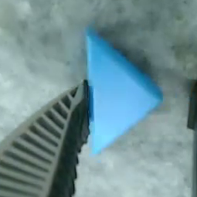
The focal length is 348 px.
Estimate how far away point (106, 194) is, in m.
0.140
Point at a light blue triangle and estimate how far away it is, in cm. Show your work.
Position in the image: (114, 90)
Endpoints: (90, 91), (160, 88)
Span in the image = √((160 - 90)² + (91 - 88)²) = 70 px
Physical span ≈ 2.4 cm
Distance = focal length × physical span / span in the image = 348 × 2.4 / 70 = 11.9 cm
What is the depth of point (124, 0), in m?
0.109
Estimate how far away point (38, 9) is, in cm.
11.0
